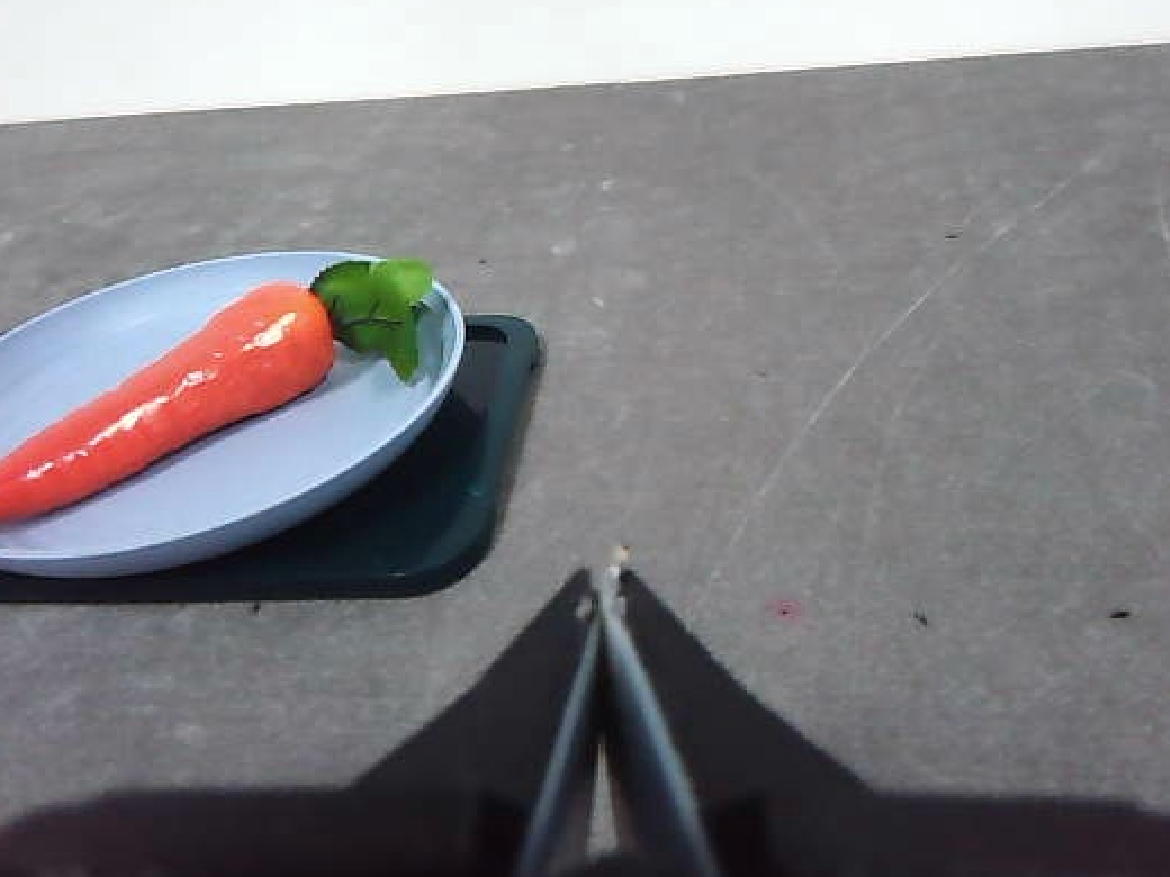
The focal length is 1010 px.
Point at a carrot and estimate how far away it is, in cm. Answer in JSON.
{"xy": [262, 351], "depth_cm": 35.8}
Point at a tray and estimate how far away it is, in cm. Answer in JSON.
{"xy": [417, 527], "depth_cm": 32.0}
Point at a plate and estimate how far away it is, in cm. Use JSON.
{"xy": [277, 468], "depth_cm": 34.8}
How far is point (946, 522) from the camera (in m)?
0.309
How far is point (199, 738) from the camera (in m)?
0.267
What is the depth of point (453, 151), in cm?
62.9
